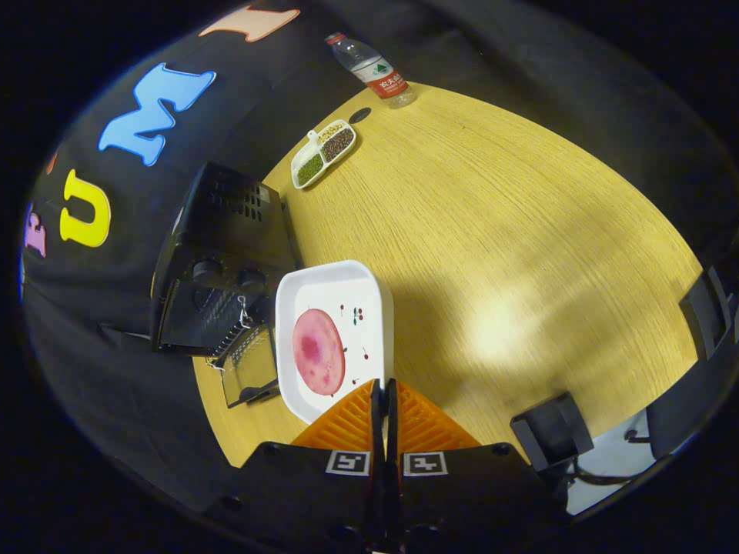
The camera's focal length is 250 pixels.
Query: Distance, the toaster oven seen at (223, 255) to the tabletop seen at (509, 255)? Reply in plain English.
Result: The segment joining the toaster oven seen at (223, 255) and the tabletop seen at (509, 255) has a length of 29.3cm.
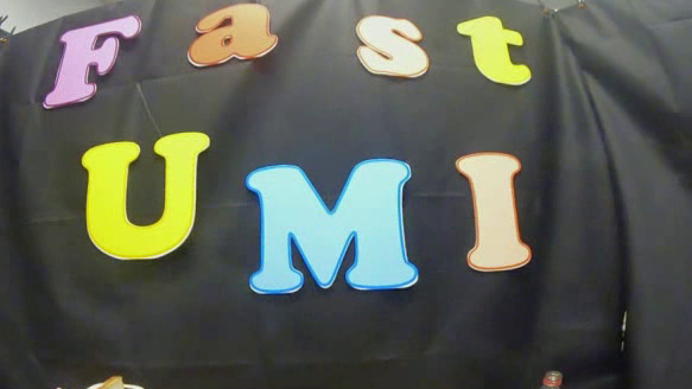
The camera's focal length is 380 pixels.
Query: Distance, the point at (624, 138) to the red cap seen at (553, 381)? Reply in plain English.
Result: The segment joining the point at (624, 138) and the red cap seen at (553, 381) has a length of 73.6cm.
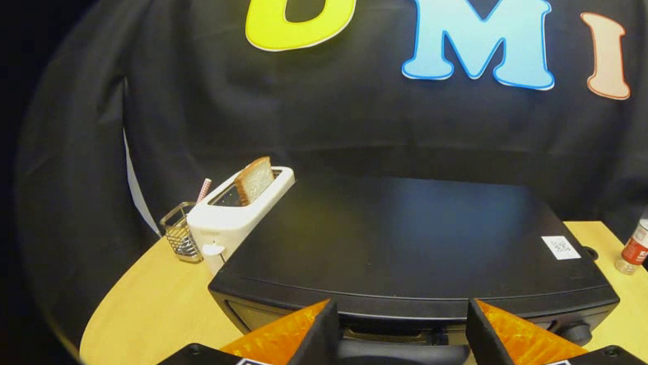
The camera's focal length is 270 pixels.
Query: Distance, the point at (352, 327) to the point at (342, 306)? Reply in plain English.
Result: The segment joining the point at (352, 327) and the point at (342, 306) has a length of 1.9cm.
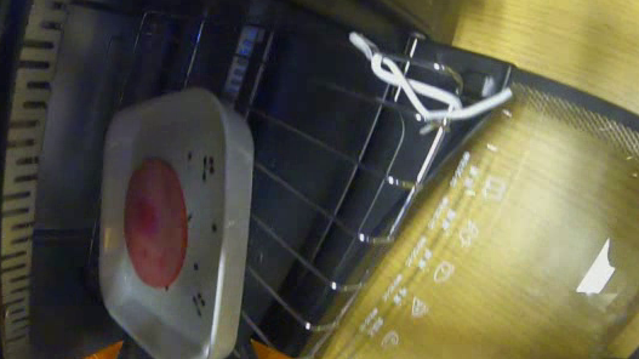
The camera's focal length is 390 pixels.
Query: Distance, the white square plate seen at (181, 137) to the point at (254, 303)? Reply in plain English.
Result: The segment joining the white square plate seen at (181, 137) and the point at (254, 303) has a length of 11.1cm.
